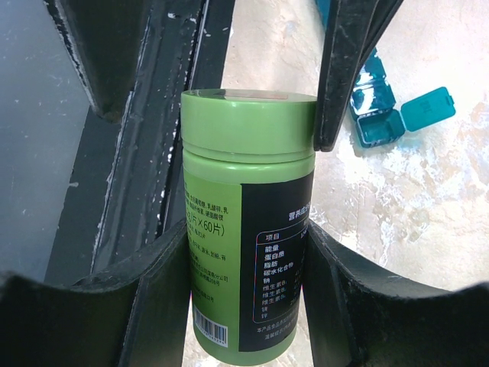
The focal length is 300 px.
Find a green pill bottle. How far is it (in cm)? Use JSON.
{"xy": [248, 152], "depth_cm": 8.9}
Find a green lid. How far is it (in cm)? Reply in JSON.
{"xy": [257, 122], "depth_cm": 8.6}
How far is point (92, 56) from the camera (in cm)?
9.9
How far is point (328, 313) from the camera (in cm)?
9.3
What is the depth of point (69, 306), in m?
0.046
